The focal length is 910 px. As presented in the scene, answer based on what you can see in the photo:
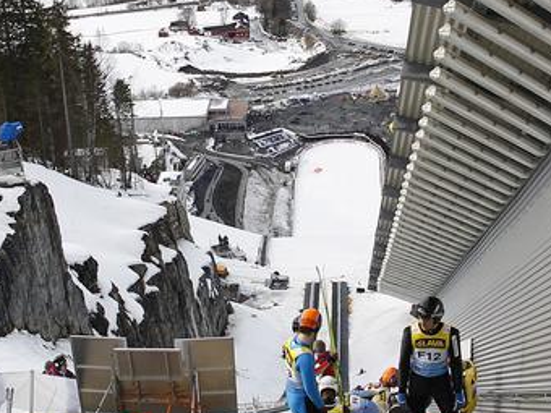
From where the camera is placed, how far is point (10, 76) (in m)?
40.2

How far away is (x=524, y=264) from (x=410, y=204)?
5.80 meters

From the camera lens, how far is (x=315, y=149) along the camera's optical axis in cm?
7221

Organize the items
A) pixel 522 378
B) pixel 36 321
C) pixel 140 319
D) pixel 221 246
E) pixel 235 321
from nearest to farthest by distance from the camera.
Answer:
1. pixel 522 378
2. pixel 36 321
3. pixel 140 319
4. pixel 235 321
5. pixel 221 246

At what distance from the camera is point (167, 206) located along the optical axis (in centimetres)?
3254

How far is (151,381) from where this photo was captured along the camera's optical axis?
1056 centimetres

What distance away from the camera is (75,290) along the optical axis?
21.0 m

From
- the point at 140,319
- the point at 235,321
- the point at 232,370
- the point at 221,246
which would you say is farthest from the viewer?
the point at 221,246

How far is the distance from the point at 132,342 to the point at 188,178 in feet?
141

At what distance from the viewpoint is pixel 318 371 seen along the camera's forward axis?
33.4 feet

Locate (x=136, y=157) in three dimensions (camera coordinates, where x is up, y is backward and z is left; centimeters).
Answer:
(335, -6384, 951)

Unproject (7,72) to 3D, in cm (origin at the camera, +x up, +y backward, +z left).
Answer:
(576, -4008, 1145)

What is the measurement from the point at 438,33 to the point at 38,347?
969 cm

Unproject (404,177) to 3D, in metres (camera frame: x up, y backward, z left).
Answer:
(0.67, -20.86, -2.96)

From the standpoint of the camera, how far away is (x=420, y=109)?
1708 centimetres

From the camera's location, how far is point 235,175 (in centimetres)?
6738

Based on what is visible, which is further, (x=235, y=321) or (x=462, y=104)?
(x=235, y=321)

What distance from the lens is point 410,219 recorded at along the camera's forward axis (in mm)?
21358

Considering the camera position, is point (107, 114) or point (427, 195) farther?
point (107, 114)

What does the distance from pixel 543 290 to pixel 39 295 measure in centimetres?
1042

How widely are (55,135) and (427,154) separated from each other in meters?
31.0

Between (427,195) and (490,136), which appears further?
(427,195)

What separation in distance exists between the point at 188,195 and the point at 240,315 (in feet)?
98.9
